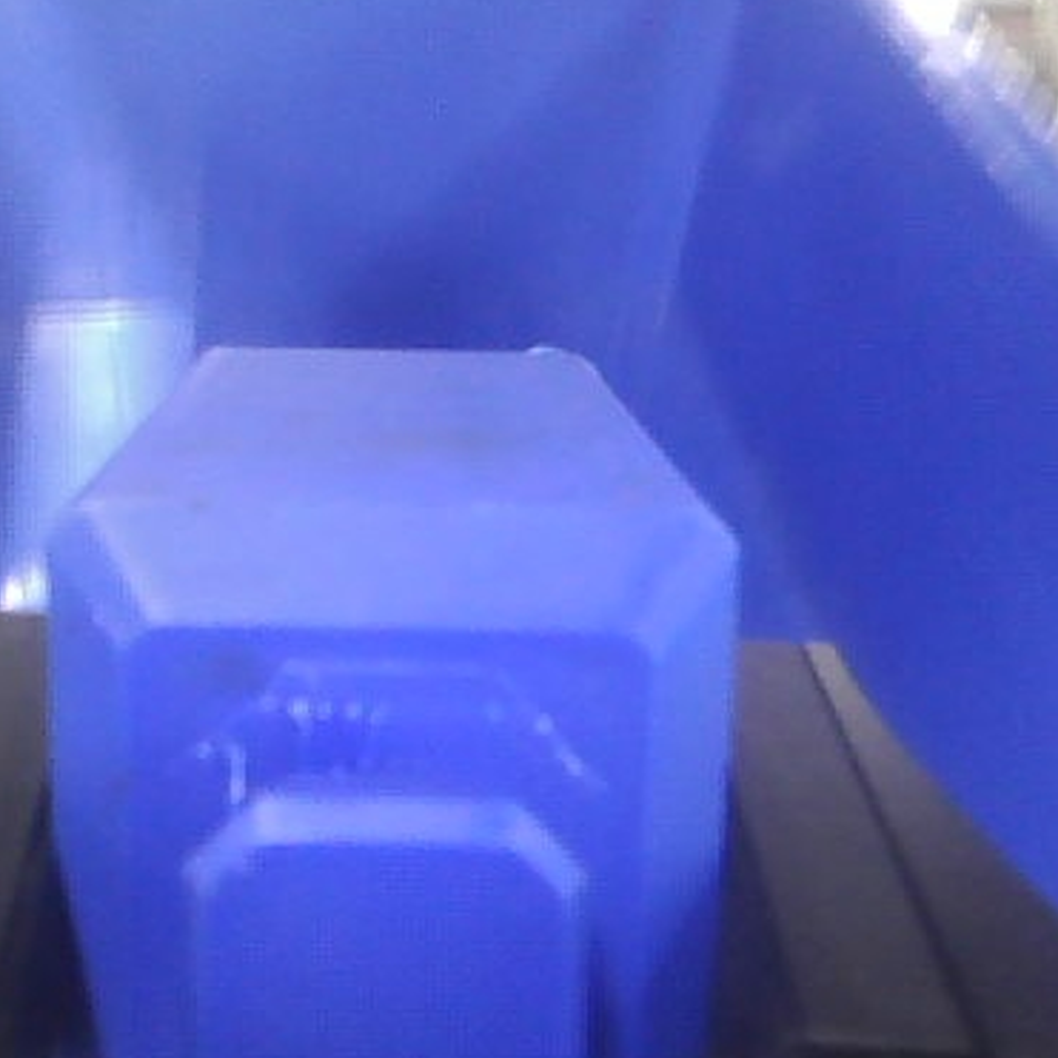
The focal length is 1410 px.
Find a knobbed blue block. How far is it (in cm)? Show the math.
Position in the image: (394, 605)
Endpoints: (58, 758), (725, 758)
Apparent size = 725 − 58 = 667 px
Actual size ≈ 4.0 cm
Distance = focal length × actual size ÷ apparent size = 1410 × 4.0 ÷ 667 = 8.5 cm
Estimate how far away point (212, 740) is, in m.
0.08
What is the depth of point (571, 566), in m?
0.09
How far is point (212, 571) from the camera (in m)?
0.08
